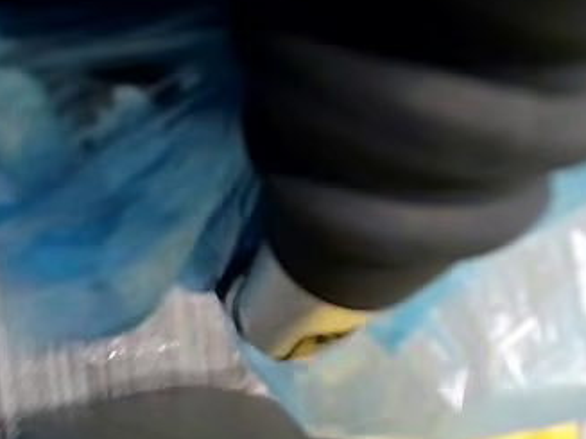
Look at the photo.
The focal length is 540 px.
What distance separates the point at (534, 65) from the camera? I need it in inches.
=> 2.0
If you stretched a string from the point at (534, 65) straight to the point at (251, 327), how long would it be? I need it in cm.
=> 6.7
